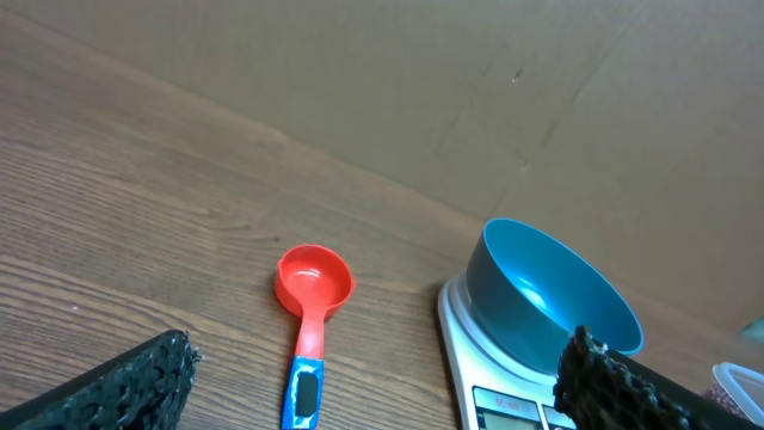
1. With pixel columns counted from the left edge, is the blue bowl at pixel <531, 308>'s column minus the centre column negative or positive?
Positive
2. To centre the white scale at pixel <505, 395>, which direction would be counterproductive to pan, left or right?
Left
